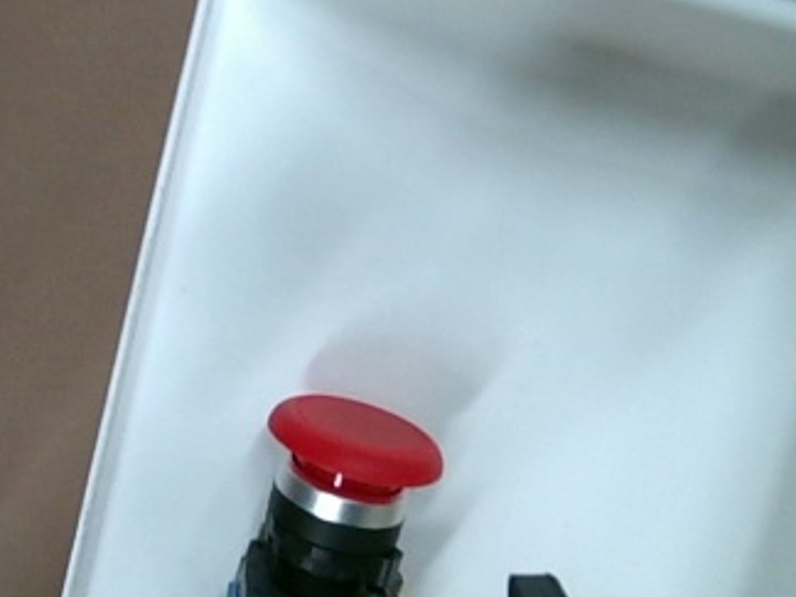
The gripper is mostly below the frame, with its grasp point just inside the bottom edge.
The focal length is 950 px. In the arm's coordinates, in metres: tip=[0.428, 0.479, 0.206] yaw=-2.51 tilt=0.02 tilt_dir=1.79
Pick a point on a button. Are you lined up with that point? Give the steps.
Button: at (323, 590)
Where the gripper would land: (244, 466)
Error right in the image ≈ 0.018 m
Error up in the image ≈ -0.022 m
Image right, in the arm's axes = (cos(yaw), sin(yaw)) = (cos(-2.51), sin(-2.51)) = (-0.807, -0.590)
Image up, in the arm's axes = (-sin(yaw), cos(yaw)) = (0.590, -0.807)
Move = error right · image right + error up · image up = 0.018 · (-0.807, -0.590) + (-0.022) · (0.590, -0.807) = (-0.028, 0.007) m
Goal = tip + move = (0.428, 0.479) + (-0.028, 0.007) = (0.400, 0.486) m
Length of the move = √((-0.028)² + 0.007²) = 0.029 m
Lined up (within 0.02 m)? 0.029 ≥ 0.02, so no
